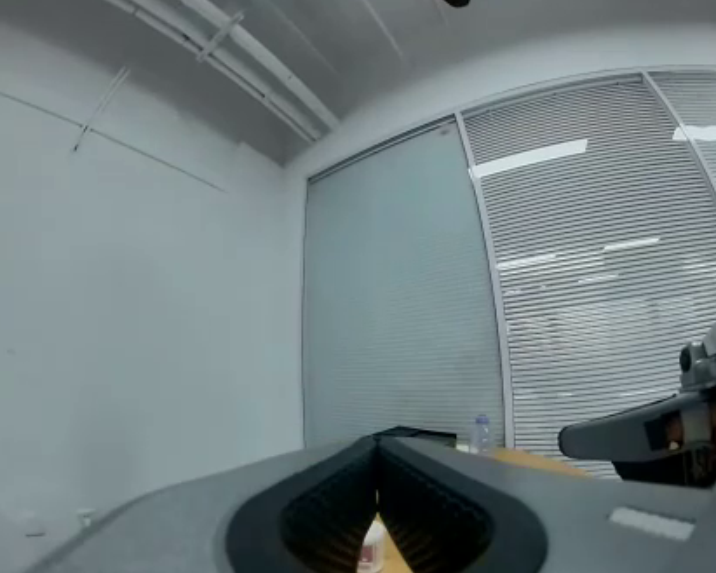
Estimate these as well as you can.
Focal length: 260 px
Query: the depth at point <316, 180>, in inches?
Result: Its depth is about 72.8 in.
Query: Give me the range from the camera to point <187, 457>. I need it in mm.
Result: Depth: 1015 mm.
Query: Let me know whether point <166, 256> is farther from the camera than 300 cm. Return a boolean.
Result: false
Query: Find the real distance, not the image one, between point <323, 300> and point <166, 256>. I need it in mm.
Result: About 887 mm, straight-line.
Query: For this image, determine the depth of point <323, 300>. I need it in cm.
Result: Looks like 152.6 cm.
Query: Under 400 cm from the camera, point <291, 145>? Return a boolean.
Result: true
